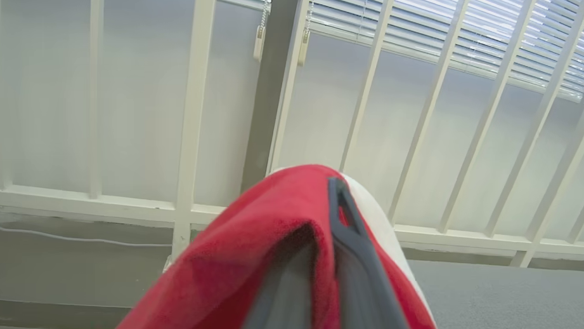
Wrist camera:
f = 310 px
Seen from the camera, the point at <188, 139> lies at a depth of 75.5 centimetres.
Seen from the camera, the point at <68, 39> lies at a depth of 85.9 centimetres.
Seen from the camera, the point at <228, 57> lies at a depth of 93.5 centimetres.
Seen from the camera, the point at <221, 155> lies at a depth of 104.7 centimetres.
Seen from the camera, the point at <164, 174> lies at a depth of 100.3 centimetres.
